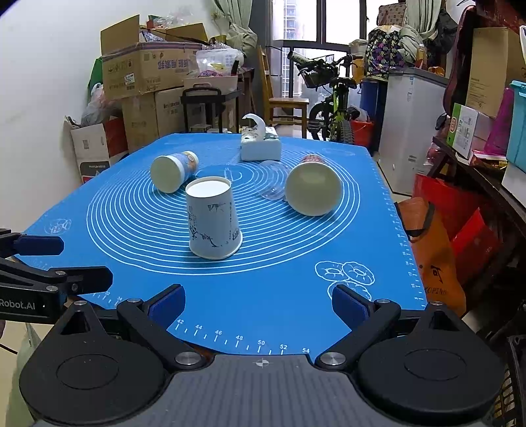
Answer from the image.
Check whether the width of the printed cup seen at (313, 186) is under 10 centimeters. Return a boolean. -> True
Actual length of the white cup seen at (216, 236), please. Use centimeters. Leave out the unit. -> 9.3
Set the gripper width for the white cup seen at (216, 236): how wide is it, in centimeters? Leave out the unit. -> 5.4
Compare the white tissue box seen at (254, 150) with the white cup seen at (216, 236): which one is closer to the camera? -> white cup
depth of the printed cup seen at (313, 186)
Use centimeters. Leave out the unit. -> 32.5
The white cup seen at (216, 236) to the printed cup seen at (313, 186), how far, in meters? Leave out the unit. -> 0.150
